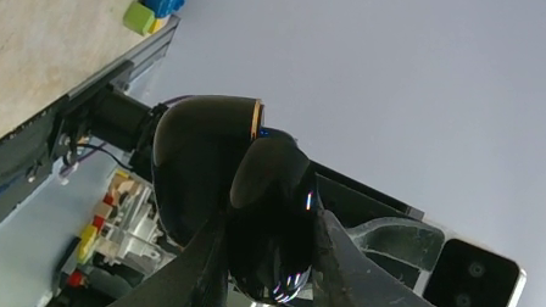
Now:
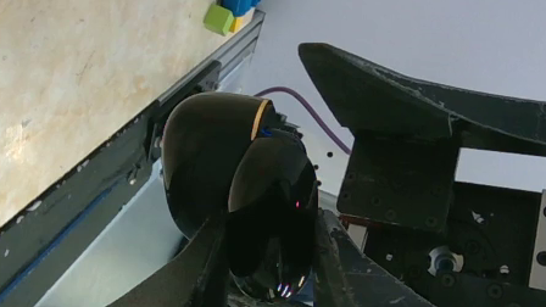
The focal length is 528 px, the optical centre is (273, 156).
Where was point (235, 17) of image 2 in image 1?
[156, 18]
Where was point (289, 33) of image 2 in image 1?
[199, 42]
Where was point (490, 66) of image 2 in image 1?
[391, 96]
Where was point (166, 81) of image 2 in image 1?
[78, 75]
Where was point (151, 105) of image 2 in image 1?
[60, 99]
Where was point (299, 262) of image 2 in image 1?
moved
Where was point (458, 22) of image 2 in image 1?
[366, 51]
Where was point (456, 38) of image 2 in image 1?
[363, 66]
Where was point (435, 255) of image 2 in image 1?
hidden
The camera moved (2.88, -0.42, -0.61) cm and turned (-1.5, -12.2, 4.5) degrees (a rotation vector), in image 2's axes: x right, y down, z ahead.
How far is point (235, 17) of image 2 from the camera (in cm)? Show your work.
Match in image 1: (156, 18)
Lens distortion: small
With the camera's turn undone = (156, 18) rotated by (1.5, 12.2, -4.5) degrees = (259, 12)
Shift in x = 259 - 235 = 24 px
Pixels from centre = 259 - 273 = -14 px
Depth = (focal length * move right - pixels from centre * move ahead) / shift = (528 * 2.88 - (-14) * (-0.61)) / 24 = (1520.64 - 8.54) / 24 = 1512.1 / 24 = 63.0 cm
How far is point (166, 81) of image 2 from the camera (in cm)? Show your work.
Match in image 1: (78, 75)
Lens distortion: small
With the camera's turn undone = (78, 75) rotated by (1.5, 12.2, -4.5) degrees = (192, 76)
Shift in x = 192 - 166 = 26 px
Pixels from centre = 192 - 273 = -81 px
Depth = (focal length * move right - pixels from centre * move ahead) / shift = (528 * 2.88 - (-81) * (-0.61)) / 26 = (1520.64 - 49.41) / 26 = 1471.23 / 26 = 56.6 cm
